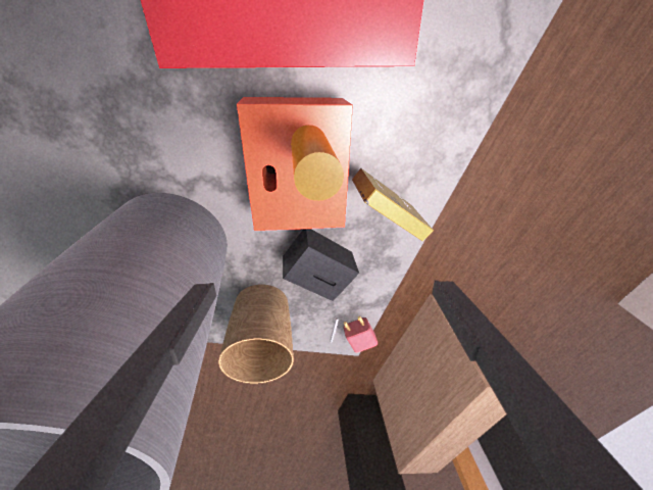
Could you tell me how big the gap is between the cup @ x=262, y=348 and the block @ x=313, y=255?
approx. 38 mm
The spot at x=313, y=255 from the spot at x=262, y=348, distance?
approx. 138 mm
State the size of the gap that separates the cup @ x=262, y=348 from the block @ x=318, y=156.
approx. 90 mm
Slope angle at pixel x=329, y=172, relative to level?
approx. 0°
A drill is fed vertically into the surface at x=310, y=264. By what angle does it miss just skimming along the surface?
approx. 90°
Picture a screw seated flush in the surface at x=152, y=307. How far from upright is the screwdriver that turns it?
approx. 89°
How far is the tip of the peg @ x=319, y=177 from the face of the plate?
approx. 68 mm
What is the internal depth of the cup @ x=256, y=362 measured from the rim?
approx. 74 mm
